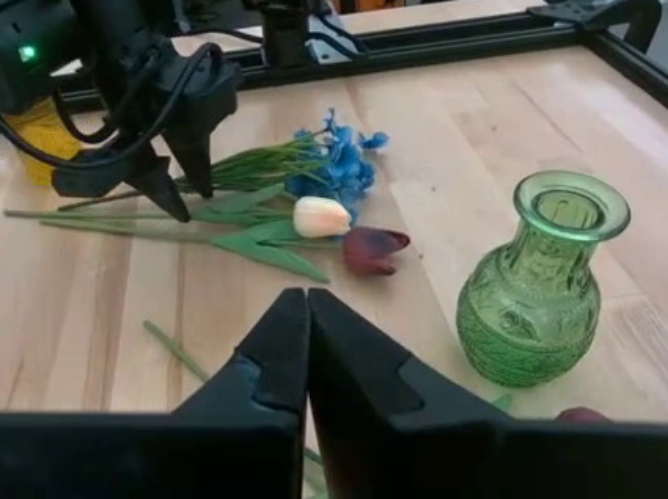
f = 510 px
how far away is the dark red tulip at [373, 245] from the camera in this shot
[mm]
386 millimeters

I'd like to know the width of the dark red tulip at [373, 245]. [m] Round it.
0.04 meters

